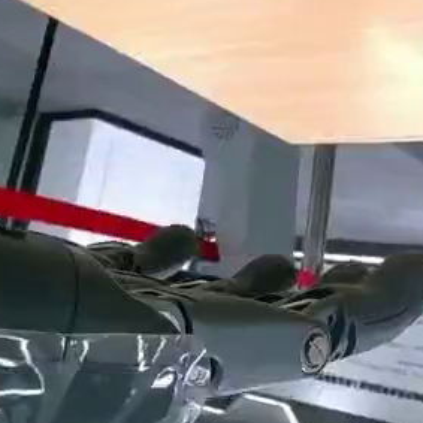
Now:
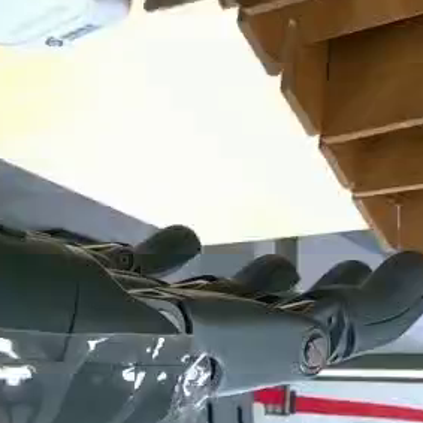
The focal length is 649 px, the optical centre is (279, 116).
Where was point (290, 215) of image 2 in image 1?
[397, 122]
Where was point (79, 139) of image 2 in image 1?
[220, 42]
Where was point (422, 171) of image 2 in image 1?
out of view
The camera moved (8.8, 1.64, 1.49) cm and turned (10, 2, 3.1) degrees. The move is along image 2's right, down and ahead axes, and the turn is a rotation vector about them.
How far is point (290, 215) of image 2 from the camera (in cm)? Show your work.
Match in image 1: (397, 122)
Lens distortion: small
With the camera's turn undone = (397, 122) rotated by (-10, -2, -3.1) degrees = (379, 230)
Disparity in x = 379 − 290 = 89 px
Pixels from centre = 379 − 279 = 100 px
Depth = (focal length × move right − pixels from centre × move ahead) ÷ disparity = (649 × 8.8 − 100 × 1.49) ÷ 89 = (5711.2 − 149) ÷ 89 = 5562.2 ÷ 89 = 62.5 cm
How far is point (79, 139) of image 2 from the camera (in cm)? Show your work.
Match in image 1: (220, 42)
Lens distortion: small
With the camera's turn undone = (220, 42) rotated by (-10, -2, -3.1) degrees = (196, 159)
Disparity in x = 196 − 79 = 117 px
Pixels from centre = 196 − 279 = -83 px
Depth = (focal length × move right − pixels from centre × move ahead) ÷ disparity = (649 × 8.8 − (-83) × 1.49) ÷ 117 = (5711.2 − (-123.67)) ÷ 117 = 5834.87 ÷ 117 = 49.9 cm
